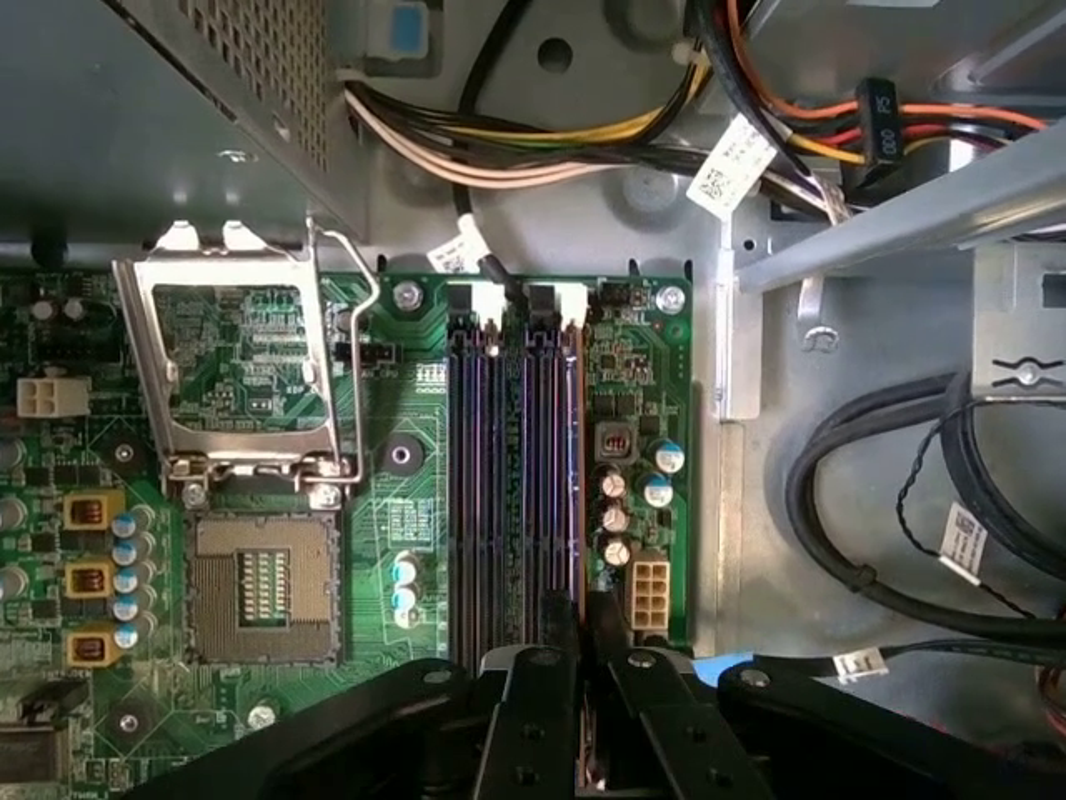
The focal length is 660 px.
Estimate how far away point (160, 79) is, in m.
0.083
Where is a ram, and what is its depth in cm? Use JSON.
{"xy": [582, 502], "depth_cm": 16.9}
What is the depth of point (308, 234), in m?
0.150
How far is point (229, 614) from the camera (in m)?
0.178
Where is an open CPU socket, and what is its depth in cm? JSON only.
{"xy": [268, 584], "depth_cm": 17.9}
